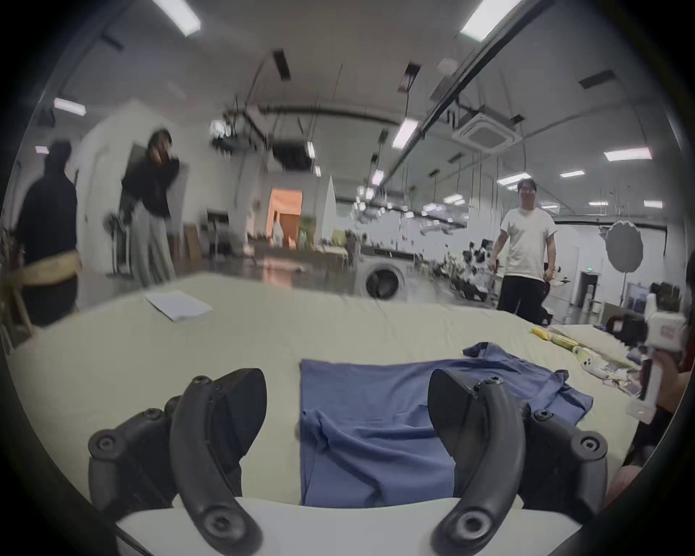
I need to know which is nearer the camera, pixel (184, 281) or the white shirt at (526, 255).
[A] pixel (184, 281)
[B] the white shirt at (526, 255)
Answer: A
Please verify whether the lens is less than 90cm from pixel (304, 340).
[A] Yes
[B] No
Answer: A
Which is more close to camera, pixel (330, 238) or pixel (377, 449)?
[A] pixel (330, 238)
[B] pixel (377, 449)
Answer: B
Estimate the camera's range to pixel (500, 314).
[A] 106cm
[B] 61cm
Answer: A
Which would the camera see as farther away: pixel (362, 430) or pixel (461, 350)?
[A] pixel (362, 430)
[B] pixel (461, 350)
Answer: B
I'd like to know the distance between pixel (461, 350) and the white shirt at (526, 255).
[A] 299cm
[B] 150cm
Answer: B
